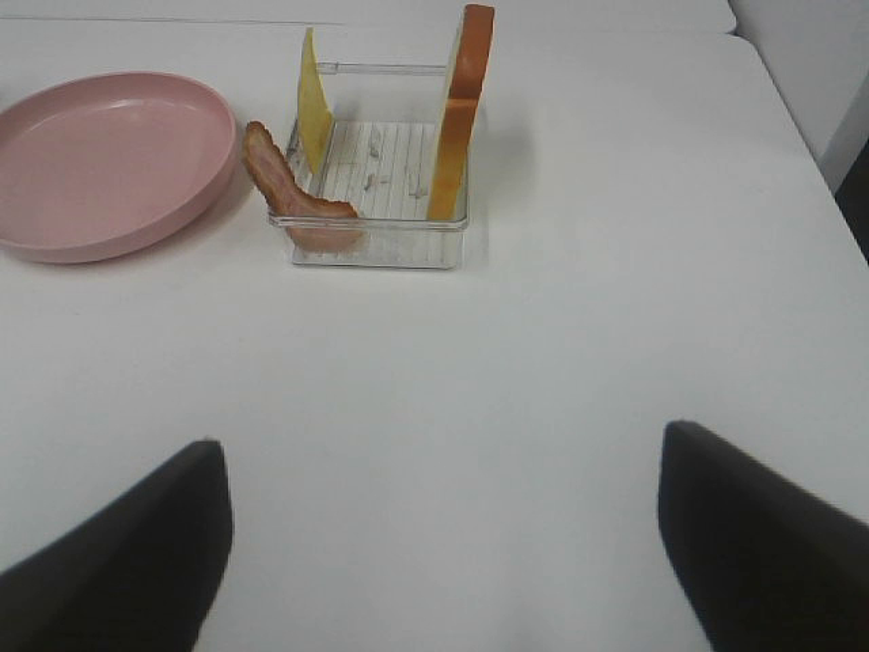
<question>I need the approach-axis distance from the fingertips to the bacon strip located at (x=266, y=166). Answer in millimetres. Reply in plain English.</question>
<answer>Looking down the gripper's axis, the fingertips are behind the bacon strip located at (x=266, y=166) by 338 millimetres.</answer>
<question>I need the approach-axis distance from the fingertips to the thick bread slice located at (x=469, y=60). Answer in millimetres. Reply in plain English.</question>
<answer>Looking down the gripper's axis, the fingertips are behind the thick bread slice located at (x=469, y=60) by 348 millimetres.</answer>
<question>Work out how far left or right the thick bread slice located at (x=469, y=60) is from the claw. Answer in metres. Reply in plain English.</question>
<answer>The lateral shift required before the jaws line up with the thick bread slice located at (x=469, y=60) is 0.029 metres right.</answer>
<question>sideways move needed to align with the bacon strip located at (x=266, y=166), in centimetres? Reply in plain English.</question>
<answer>The side offset from the fingertips to the bacon strip located at (x=266, y=166) works out to 10.0 centimetres left.</answer>
